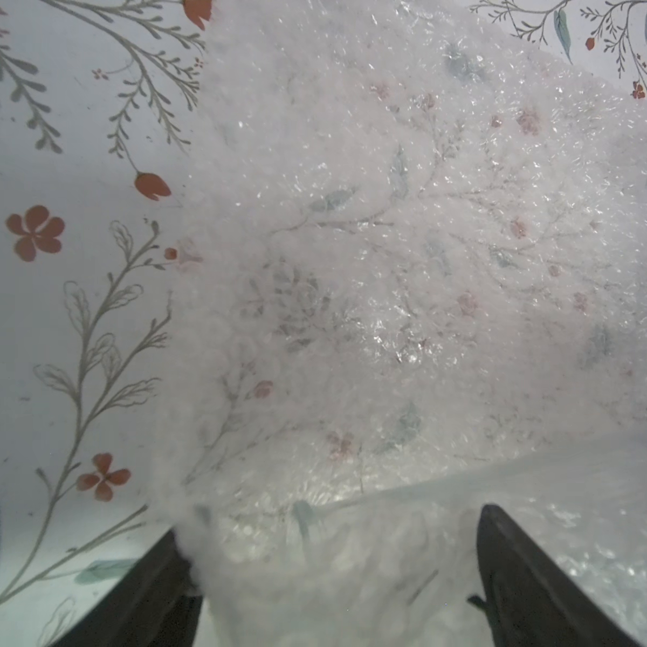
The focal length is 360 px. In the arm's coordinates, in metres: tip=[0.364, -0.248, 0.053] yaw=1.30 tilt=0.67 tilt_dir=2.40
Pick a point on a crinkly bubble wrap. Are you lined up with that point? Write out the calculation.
Crinkly bubble wrap: at (433, 306)
Going straight down, the gripper lands at: (312, 472)
Gap right in the picture: about 0.054 m
Gap up in the picture: about 0.064 m
Picture right, in the arm's axes = (cos(yaw), sin(yaw)) = (cos(1.30), sin(1.30)) = (0.267, 0.964)
Picture up, in the arm's axes = (-sin(yaw), cos(yaw)) = (-0.964, 0.267)
Move = gap right * picture right + gap up * picture up = 0.054 * (0.267, 0.964) + 0.064 * (-0.964, 0.267) = (-0.047, 0.069) m
Target = tip + move = (0.364, -0.248) + (-0.047, 0.069) = (0.317, -0.179) m
Distance to move = sqrt((-0.047)^2 + 0.069^2) = 0.083 m
Lined up (within 0.02 m)? 0.083 >= 0.02, so no
